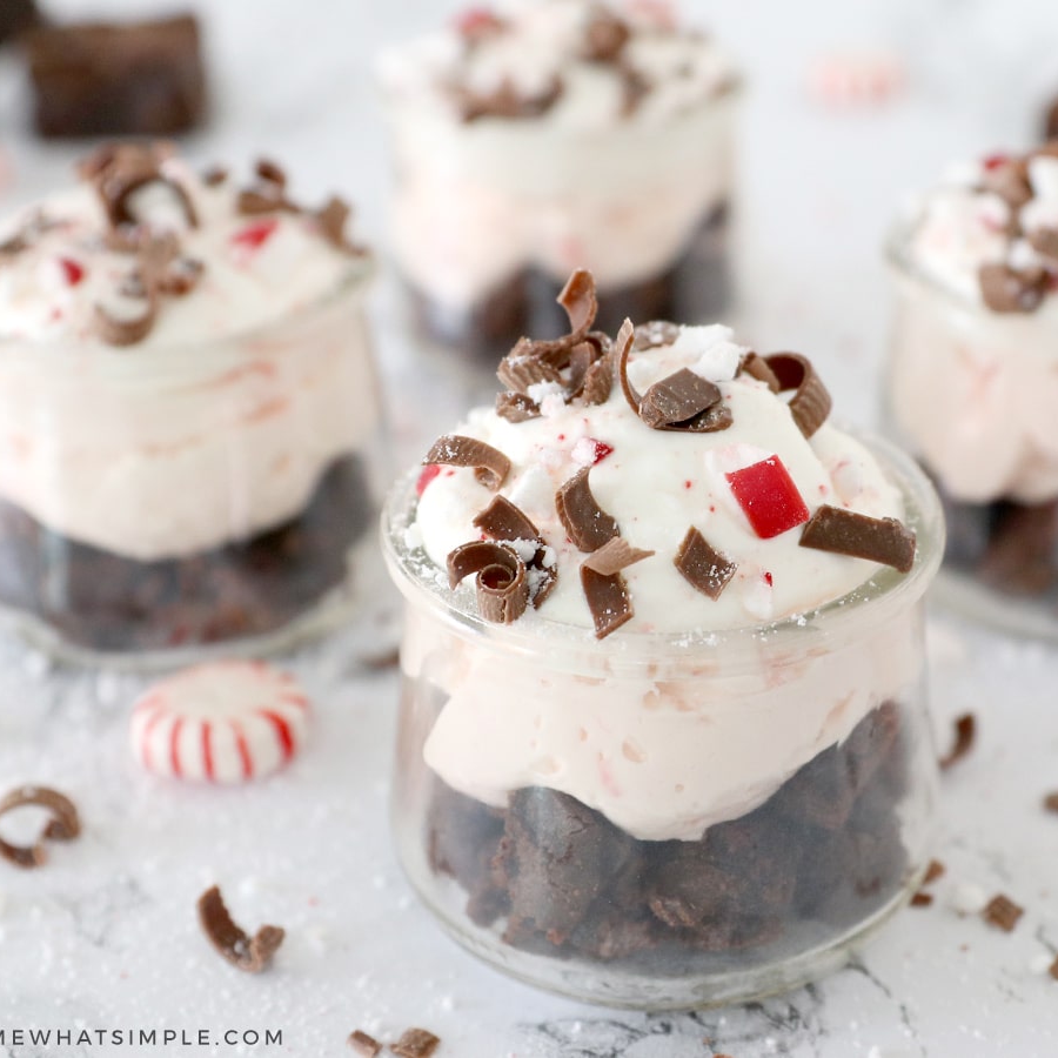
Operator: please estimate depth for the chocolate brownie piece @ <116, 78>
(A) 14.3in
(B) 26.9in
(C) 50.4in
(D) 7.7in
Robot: (B) 26.9in
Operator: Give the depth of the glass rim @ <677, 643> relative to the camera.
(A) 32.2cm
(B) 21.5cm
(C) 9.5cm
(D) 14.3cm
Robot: (A) 32.2cm
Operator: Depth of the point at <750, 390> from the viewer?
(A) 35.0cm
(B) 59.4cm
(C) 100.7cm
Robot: (A) 35.0cm
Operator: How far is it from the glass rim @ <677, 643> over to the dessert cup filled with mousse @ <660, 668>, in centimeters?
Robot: 0.4cm.
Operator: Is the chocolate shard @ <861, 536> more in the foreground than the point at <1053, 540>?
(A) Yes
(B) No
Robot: (A) Yes
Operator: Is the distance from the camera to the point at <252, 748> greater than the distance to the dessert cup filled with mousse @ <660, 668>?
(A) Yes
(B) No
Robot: (A) Yes
